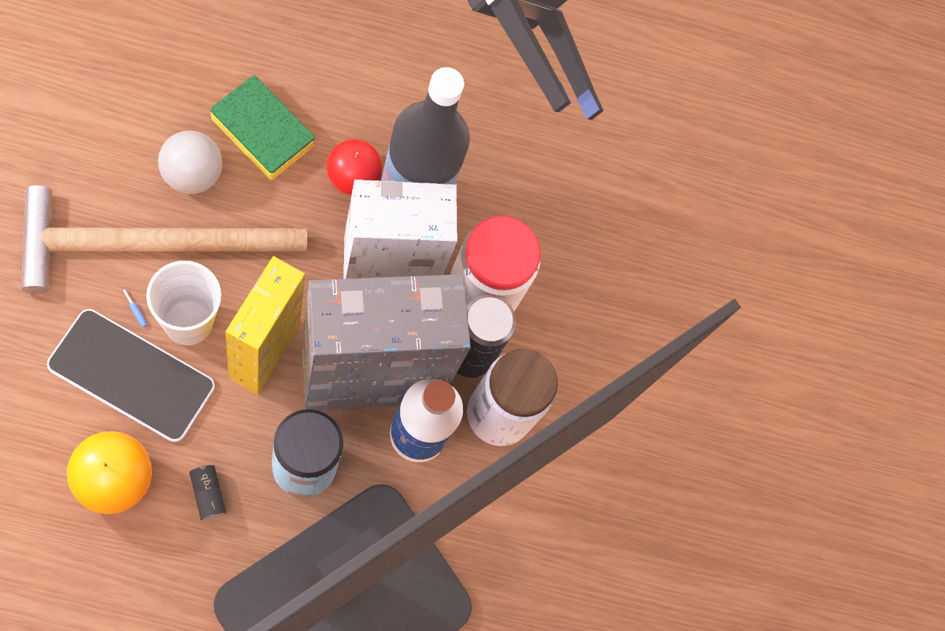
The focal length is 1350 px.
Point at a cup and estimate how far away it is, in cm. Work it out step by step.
Location: (184, 301)
Edge pixels: (162, 267), (210, 331)
Apparent size = √((210 − 162)² + (331 − 267)²) = 80 px
True size ≈ 7.8 cm
Distance = focal length × true size ÷ apparent size = 1350 × 7.8 ÷ 80 = 131.6 cm
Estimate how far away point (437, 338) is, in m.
1.218
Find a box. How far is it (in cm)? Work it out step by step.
Location: (399, 229)
Edge pixels: (345, 229), (456, 229)
Apparent size = 456 − 345 = 111 px
True size ≈ 11.2 cm
Distance = focal length × true size ÷ apparent size = 1350 × 11.2 ÷ 111 = 136.2 cm
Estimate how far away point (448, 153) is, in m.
1.293
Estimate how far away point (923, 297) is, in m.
1.557
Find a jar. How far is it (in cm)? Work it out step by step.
Location: (498, 259)
Edge pixels: (484, 294), (516, 219)
Apparent size = √((516 − 484)² + (294 − 219)²) = 82 px
True size ≈ 8.1 cm
Distance = focal length × true size ÷ apparent size = 1350 × 8.1 ÷ 82 = 133.4 cm
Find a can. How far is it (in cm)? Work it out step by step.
Location: (306, 453)
Edge pixels: (272, 451), (340, 455)
Apparent size = √((340 − 272)² + (455 − 451)²) = 68 px
True size ≈ 6.4 cm
Distance = focal length × true size ÷ apparent size = 1350 × 6.4 ÷ 68 = 127.1 cm
